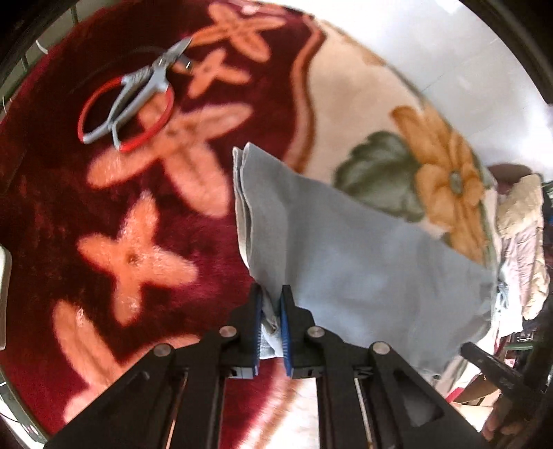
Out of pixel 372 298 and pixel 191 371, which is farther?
pixel 372 298

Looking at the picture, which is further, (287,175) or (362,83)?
(362,83)

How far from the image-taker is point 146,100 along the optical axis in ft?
0.579

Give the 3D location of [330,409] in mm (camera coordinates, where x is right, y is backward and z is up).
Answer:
(15, -40, -49)

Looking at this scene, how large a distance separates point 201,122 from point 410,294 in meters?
0.331

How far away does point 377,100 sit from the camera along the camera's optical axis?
0.326m

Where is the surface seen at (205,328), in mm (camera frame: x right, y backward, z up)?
(-56, -149, -83)

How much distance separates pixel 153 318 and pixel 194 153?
152 millimetres

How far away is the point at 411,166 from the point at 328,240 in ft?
0.887

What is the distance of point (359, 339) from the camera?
190 mm

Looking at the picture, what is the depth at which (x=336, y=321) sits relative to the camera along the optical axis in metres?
0.187

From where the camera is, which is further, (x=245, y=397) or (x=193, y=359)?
(x=245, y=397)

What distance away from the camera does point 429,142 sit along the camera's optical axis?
38.0 centimetres

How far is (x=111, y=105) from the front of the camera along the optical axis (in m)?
0.155

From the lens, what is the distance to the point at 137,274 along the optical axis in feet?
0.469

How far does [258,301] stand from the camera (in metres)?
0.104

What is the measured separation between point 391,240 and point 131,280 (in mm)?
285
